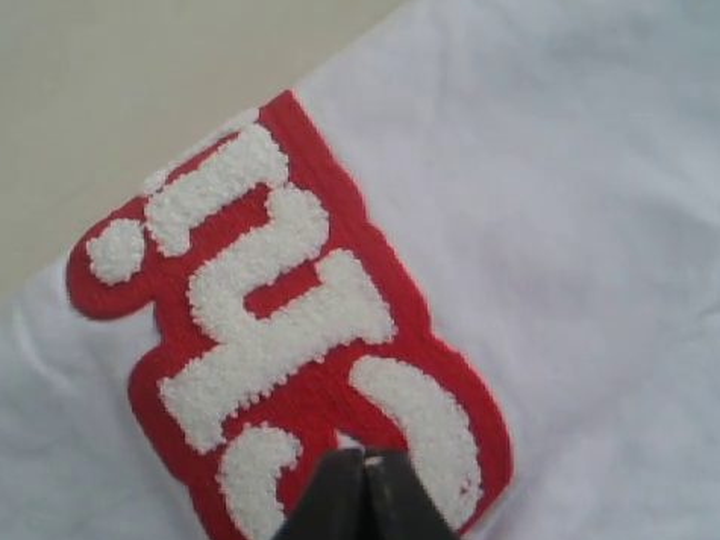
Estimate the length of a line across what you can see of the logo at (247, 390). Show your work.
Real size ≈ 8.5 cm
Edges: (156, 449), (413, 283)
Size in the image = √((413 − 156)² + (449 − 283)²) = 306 px
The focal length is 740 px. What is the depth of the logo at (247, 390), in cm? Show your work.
Depth = focal length × real size ÷ size in the image = 740 × 8.5 ÷ 306 = 20.6 cm
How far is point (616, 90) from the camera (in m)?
0.216
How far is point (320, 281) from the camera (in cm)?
20.6
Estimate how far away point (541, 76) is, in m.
0.223
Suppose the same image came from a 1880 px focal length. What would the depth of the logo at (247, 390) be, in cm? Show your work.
Depth = focal length × real size ÷ size in the image = 1880 × 8.5 ÷ 306 = 52.2 cm
